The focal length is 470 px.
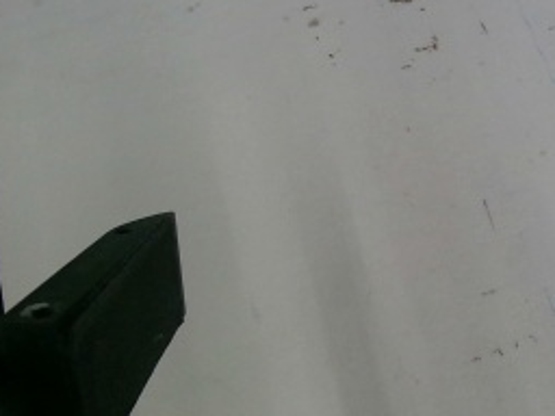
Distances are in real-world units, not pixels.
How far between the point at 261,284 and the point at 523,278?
128 mm

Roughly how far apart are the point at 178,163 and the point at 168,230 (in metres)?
0.16

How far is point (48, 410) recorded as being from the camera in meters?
0.07

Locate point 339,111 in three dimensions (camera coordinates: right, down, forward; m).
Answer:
(0.033, -0.051, 0.247)

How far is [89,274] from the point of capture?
0.252ft

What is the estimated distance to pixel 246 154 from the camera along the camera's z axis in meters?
0.25

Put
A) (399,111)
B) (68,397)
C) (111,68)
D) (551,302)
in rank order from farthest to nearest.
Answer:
(111,68) → (399,111) → (551,302) → (68,397)

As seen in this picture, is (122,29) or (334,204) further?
(122,29)

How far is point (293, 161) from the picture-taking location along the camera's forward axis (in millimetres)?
243

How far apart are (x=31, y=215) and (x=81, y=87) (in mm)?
71

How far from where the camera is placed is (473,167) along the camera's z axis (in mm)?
232

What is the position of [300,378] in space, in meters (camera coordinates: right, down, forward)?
(0.011, 0.079, 0.218)

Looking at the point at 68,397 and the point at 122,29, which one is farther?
the point at 122,29

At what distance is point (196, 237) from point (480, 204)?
143 millimetres

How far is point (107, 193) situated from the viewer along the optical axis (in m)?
0.25

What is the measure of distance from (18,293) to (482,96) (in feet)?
0.83

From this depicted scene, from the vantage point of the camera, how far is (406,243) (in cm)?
22.7

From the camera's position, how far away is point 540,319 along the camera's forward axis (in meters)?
0.21

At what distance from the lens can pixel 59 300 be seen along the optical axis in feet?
0.23

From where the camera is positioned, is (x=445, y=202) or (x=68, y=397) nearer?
(x=68, y=397)

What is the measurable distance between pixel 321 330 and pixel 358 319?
0.060 feet

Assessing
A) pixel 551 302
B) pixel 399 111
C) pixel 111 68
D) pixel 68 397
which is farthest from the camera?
pixel 111 68

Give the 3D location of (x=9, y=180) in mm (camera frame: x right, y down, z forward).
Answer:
(-133, -14, 255)
